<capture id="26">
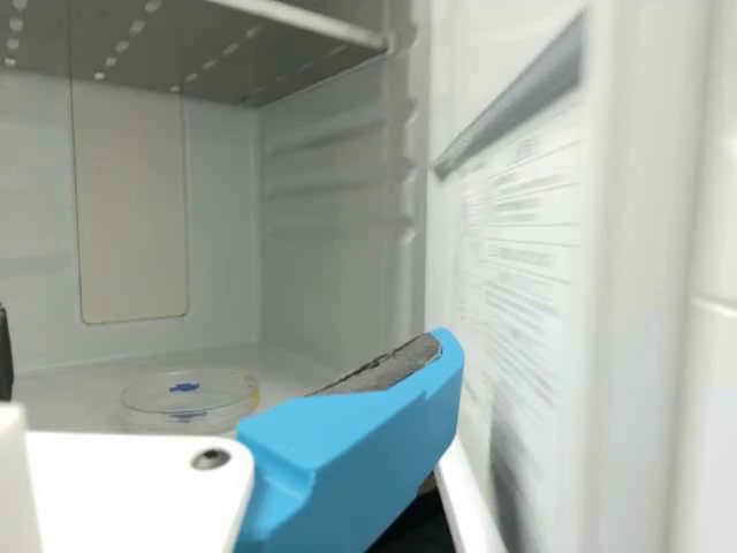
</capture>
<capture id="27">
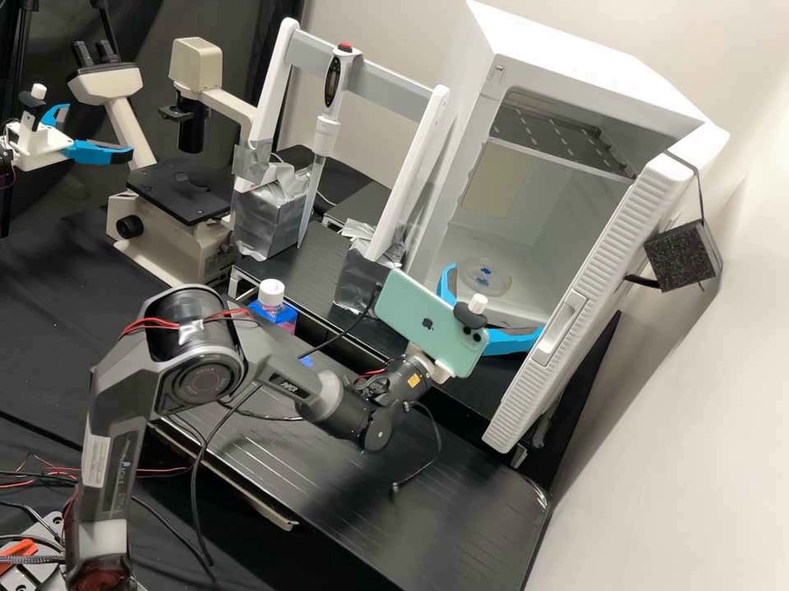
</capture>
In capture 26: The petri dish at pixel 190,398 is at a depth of 15.0 inches.
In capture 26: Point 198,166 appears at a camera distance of 21.7 inches.
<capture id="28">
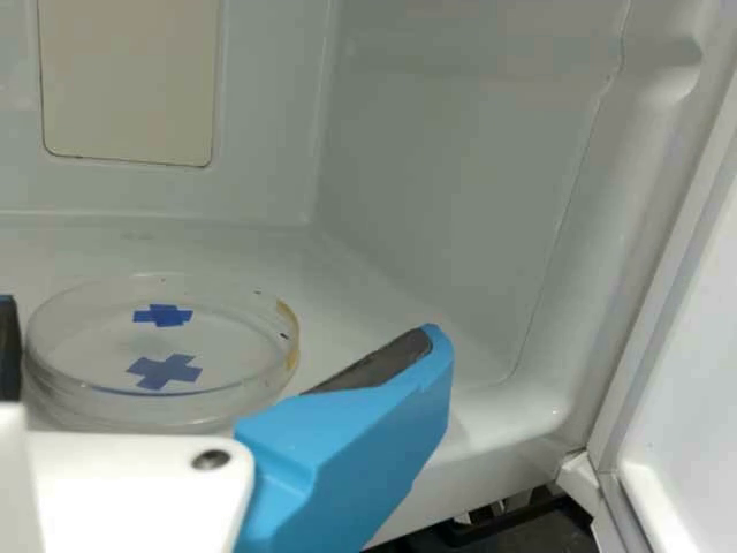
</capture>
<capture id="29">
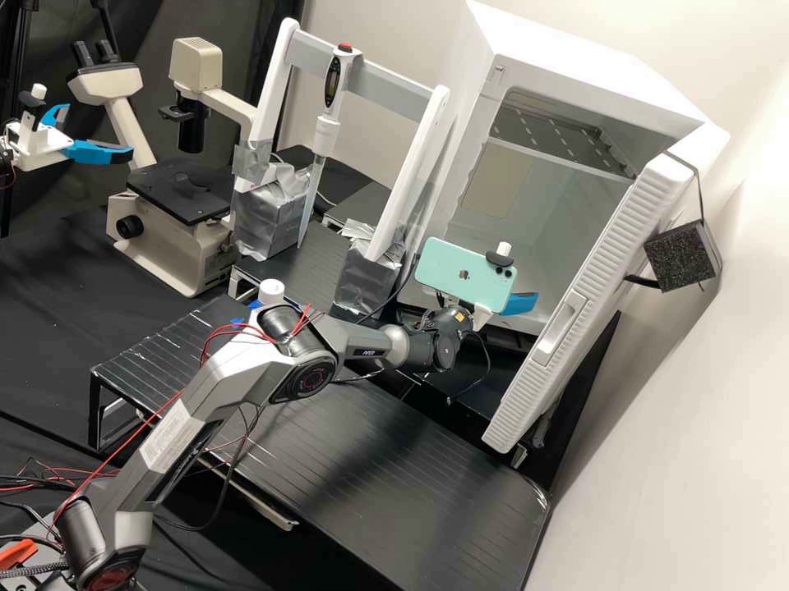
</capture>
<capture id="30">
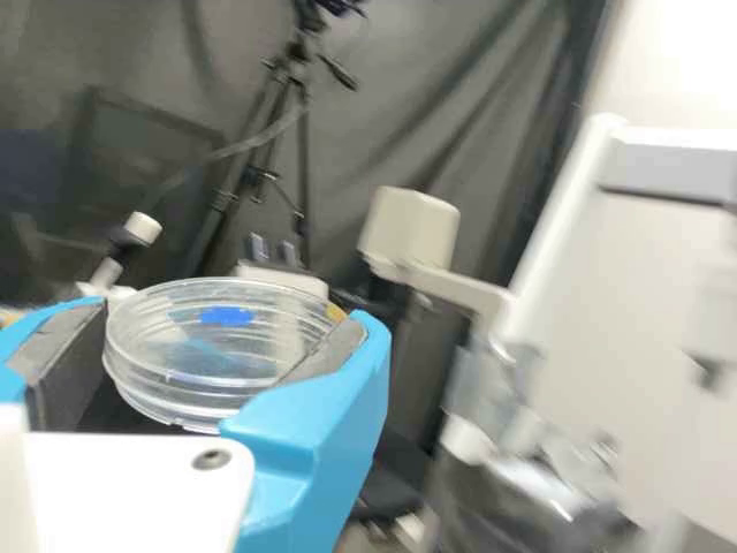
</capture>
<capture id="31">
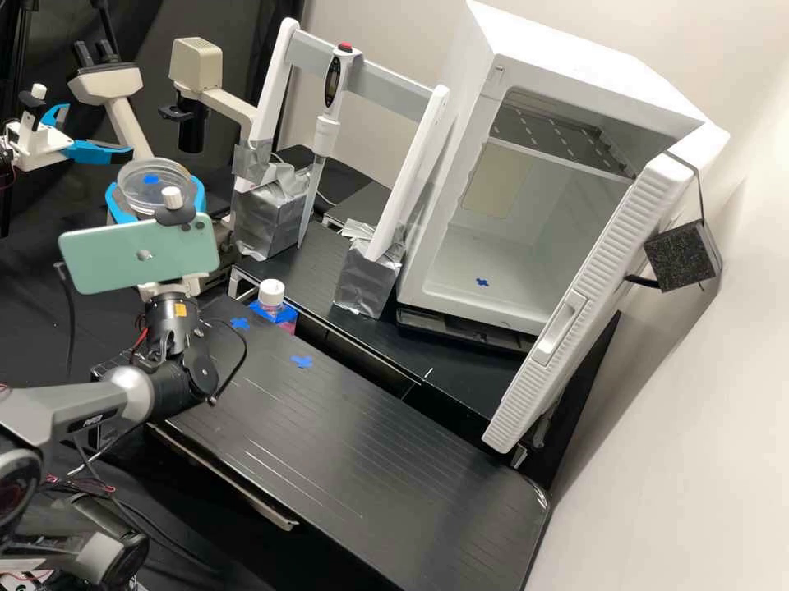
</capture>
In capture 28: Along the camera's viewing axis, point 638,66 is 7.1 inches out.
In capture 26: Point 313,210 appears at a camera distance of 19.6 inches.
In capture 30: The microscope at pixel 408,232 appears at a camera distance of 18.8 inches.
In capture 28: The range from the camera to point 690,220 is 6.6 inches.
